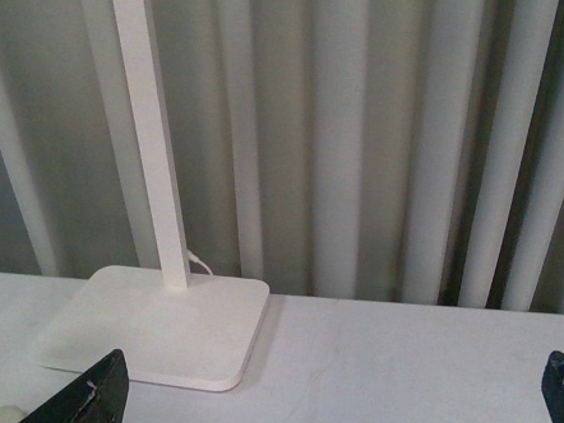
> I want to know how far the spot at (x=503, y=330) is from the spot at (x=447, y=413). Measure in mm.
147 mm
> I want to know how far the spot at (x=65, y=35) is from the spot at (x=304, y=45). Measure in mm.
258 mm
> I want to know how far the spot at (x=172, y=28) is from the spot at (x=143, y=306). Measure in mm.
294 mm
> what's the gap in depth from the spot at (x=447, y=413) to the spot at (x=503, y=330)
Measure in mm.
103 mm
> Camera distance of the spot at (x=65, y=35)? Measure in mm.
557 mm
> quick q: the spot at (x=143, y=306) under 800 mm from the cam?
yes
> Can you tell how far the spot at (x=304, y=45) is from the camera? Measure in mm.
520 mm
